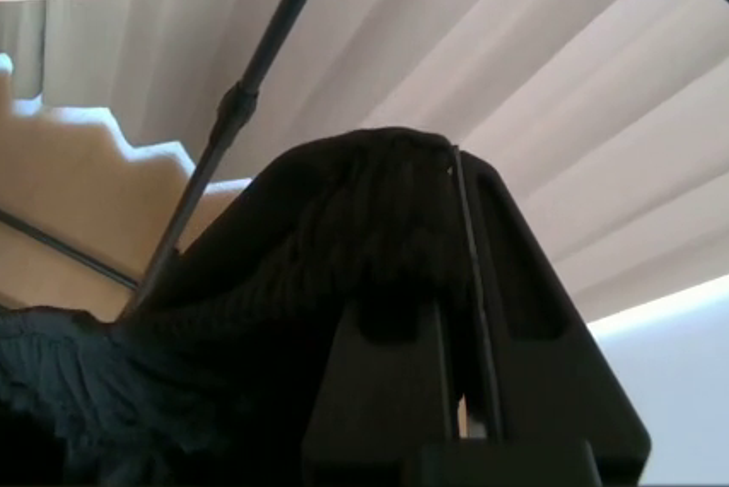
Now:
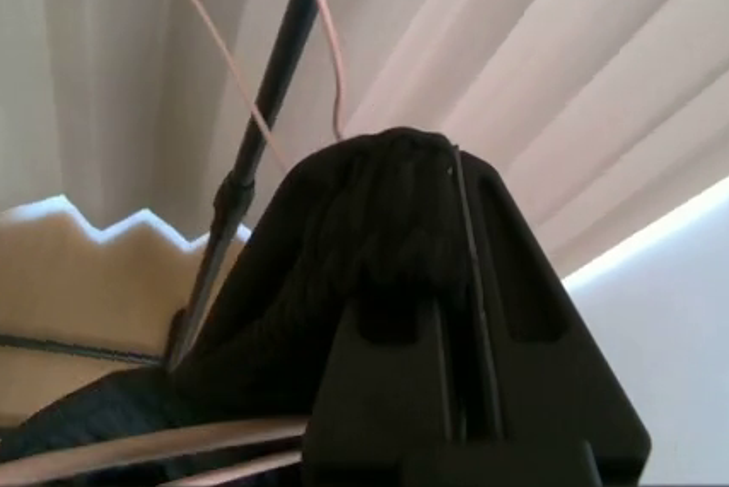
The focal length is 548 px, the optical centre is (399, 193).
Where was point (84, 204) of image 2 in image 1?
[125, 121]
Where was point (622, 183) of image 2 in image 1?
[620, 254]
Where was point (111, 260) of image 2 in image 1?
[131, 180]
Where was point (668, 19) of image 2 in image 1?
[693, 95]
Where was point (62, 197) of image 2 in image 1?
[106, 109]
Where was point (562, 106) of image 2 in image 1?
[577, 156]
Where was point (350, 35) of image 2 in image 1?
[398, 30]
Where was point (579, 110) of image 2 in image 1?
[593, 164]
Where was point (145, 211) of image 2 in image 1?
[177, 143]
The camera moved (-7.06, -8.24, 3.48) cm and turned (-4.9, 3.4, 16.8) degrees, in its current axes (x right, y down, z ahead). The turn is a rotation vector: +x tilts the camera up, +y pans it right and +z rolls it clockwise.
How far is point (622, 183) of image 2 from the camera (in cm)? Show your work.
Same point in image 1: (620, 254)
Lens distortion: small
Corrected for the turn = (620, 254) rotated by (4.9, -3.4, -16.8) degrees = (584, 147)
Parallax in x = 584 − 622 = -38 px
Pixels from centre = 584 − 399 = 185 px
Depth = (focal length × move right − pixels from centre × move ahead) ÷ parallax = (548 × (-7.06) − 185 × 3.48) ÷ (-38) = (-3868.88 − 643.8) ÷ (-38) = -4512.68 ÷ (-38) = 118.8 cm
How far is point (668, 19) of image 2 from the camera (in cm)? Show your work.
Same point in image 1: (693, 95)
Lens distortion: small
Corrected for the turn = (693, 95) rotated by (4.9, -3.4, -16.8) degrees = (613, -27)
Parallax in x = 613 − 668 = -55 px
Pixels from centre = 613 − 399 = 214 px
Depth = (focal length × move right − pixels from centre × move ahead) ÷ parallax = (548 × (-7.06) − 214 × 3.48) ÷ (-55) = (-3868.88 − 744.72) ÷ (-55) = -4613.6 ÷ (-55) = 83.9 cm
